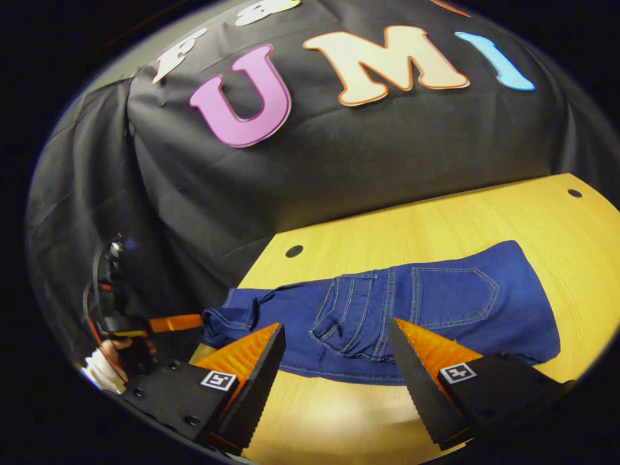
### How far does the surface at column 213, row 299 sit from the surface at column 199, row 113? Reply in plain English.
My estimate is 84.5 centimeters.

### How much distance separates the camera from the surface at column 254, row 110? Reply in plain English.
Close to 46.7 centimeters.

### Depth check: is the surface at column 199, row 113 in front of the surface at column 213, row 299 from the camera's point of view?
yes

